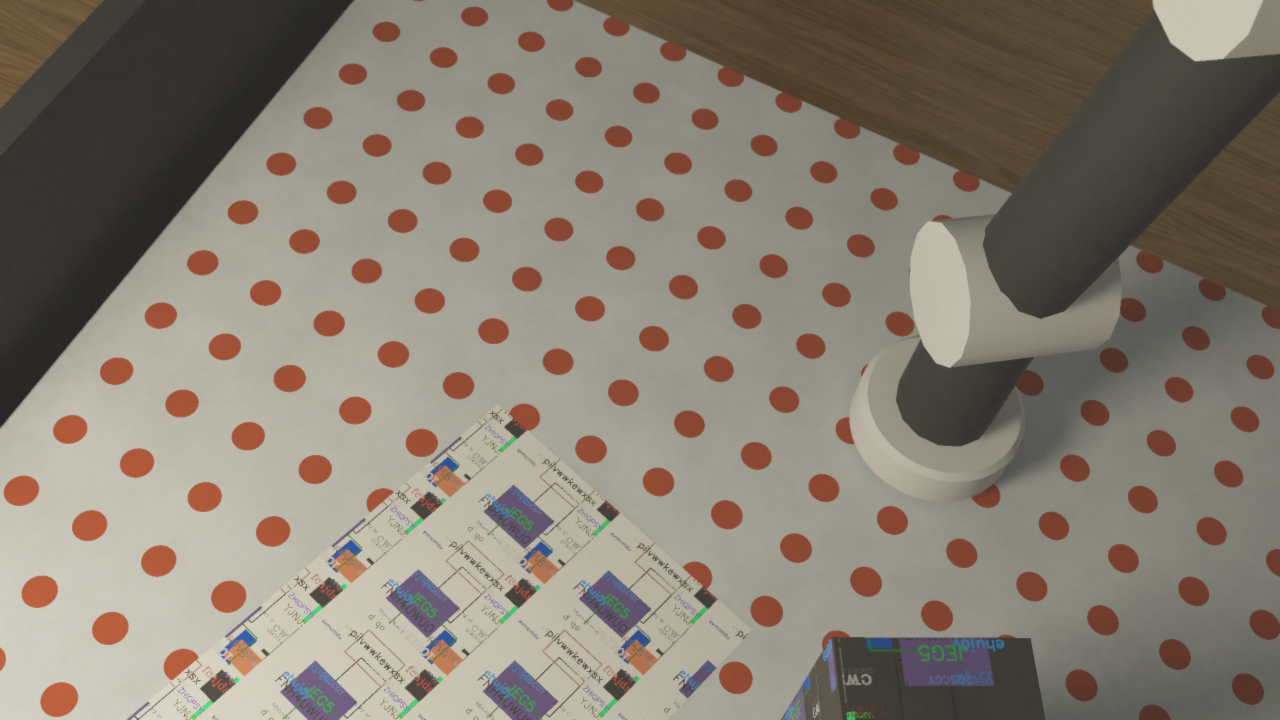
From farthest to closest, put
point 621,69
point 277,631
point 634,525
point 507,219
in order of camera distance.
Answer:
1. point 621,69
2. point 507,219
3. point 634,525
4. point 277,631

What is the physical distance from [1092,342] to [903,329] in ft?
0.66

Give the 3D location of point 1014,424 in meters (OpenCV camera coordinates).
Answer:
(0.232, 0.040, 0.980)

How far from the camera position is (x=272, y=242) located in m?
1.02

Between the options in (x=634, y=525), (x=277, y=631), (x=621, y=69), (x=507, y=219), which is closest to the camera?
(x=277, y=631)

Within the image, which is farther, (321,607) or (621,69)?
(621,69)

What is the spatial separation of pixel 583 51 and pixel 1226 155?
133.7cm

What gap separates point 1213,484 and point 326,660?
0.57 m

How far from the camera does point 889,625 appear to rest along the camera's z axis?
0.94m

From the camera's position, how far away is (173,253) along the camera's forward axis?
1.01 metres

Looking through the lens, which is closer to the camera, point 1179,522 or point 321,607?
point 321,607

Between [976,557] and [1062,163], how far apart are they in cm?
31.4

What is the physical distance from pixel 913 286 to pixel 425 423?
307mm

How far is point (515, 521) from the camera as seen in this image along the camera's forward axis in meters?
0.94

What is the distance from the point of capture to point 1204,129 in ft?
2.16

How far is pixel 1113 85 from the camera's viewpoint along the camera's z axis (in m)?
0.69

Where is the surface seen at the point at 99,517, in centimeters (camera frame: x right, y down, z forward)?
(-31.2, 9.1, 91.2)

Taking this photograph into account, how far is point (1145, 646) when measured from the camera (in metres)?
0.95

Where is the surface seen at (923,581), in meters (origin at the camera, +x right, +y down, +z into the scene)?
(0.171, 0.134, 0.955)

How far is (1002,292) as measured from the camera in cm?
82.6

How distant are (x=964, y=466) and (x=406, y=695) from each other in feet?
1.17

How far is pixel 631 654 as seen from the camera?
0.91 m

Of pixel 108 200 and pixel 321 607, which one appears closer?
pixel 321 607
